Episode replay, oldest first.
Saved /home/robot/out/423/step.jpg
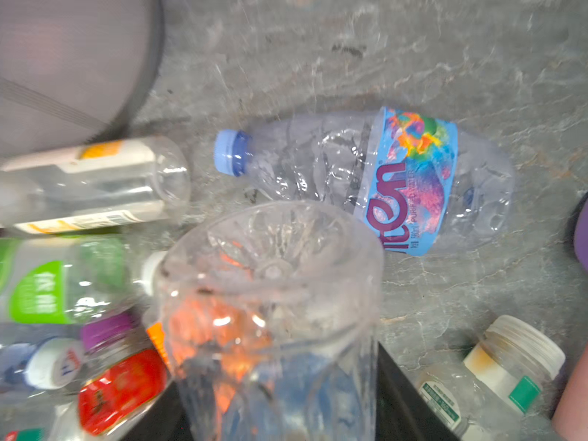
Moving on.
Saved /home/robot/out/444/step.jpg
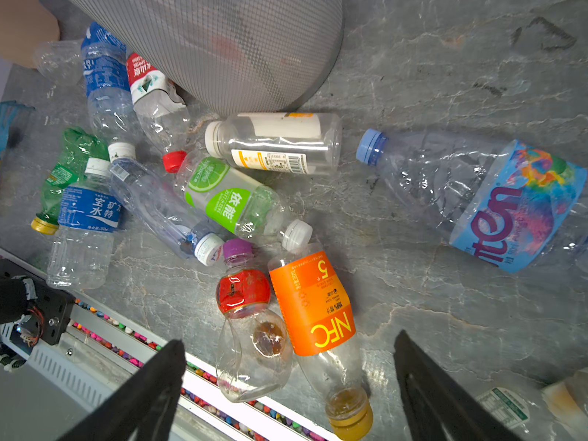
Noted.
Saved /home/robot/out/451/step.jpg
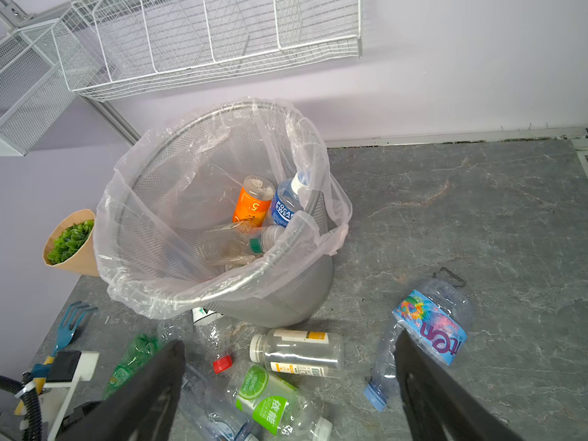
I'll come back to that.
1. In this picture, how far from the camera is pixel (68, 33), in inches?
20.3 in
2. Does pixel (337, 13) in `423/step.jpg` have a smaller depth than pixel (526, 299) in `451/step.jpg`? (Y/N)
Y
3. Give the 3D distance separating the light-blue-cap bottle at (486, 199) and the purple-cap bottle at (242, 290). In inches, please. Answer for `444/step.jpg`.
8.8 in
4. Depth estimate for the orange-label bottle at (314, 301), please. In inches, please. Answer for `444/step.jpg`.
8.7 in
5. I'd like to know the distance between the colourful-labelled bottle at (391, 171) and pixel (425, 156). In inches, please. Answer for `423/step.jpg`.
0.8 in
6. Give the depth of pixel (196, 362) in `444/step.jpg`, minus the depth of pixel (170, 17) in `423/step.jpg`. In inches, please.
4.0 in
